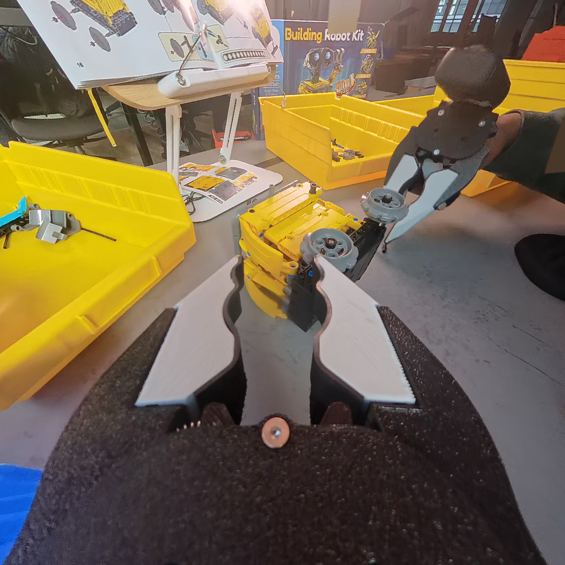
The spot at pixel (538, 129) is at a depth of 28.2 centimeters.
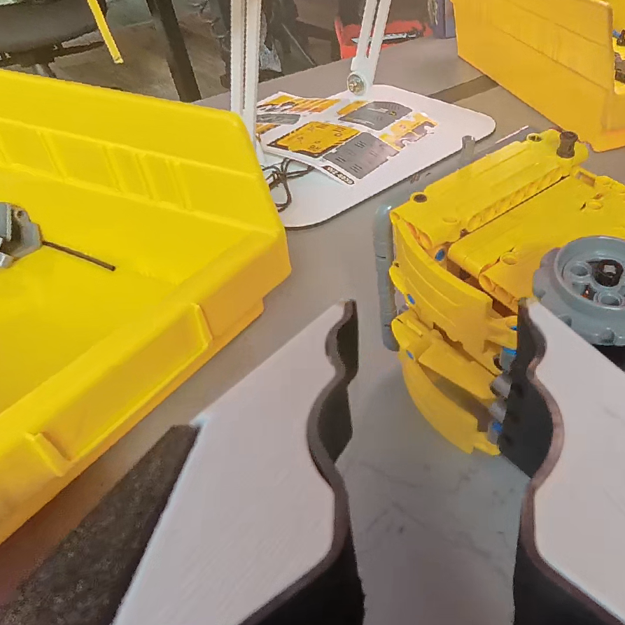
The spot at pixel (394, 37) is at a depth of 79.4 centimeters.
